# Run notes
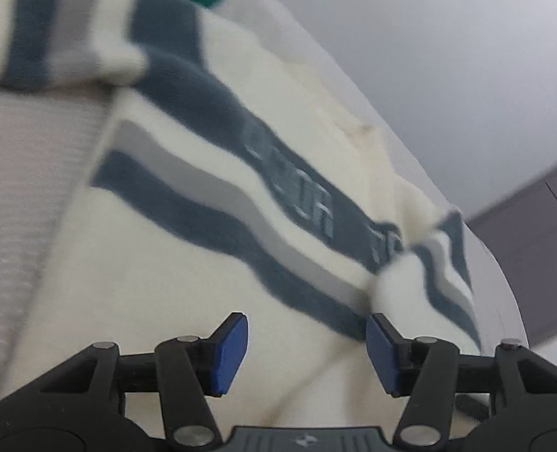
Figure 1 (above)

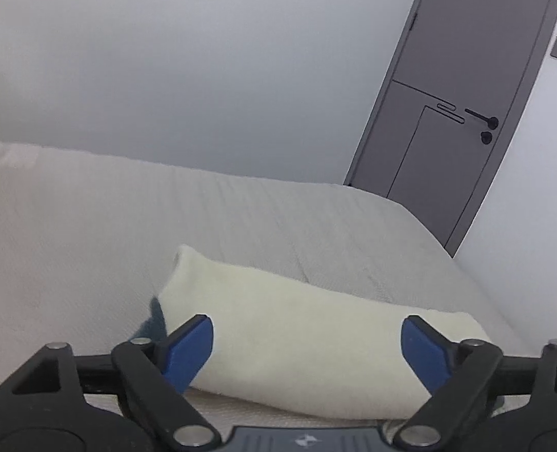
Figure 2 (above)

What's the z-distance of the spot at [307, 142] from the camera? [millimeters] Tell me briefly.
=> Approximately 2131 mm.
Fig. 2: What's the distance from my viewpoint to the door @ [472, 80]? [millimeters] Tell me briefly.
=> The camera is 1490 mm from the door @ [472, 80].
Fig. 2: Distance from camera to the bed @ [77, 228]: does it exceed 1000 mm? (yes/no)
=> no
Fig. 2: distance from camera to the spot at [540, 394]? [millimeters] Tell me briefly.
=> 63 mm from the camera.
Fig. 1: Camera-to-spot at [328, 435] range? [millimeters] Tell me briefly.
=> That's 60 mm.
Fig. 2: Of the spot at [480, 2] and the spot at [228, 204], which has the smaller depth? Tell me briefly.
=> The spot at [228, 204], I think.
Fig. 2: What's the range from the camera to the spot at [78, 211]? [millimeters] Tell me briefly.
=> About 648 mm.
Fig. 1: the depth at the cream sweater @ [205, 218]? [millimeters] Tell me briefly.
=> Roughly 251 mm from the viewpoint.
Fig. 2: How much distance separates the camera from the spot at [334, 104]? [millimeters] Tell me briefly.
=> Roughly 2065 mm from the viewpoint.
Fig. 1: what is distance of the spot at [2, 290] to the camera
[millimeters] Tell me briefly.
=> About 149 mm.
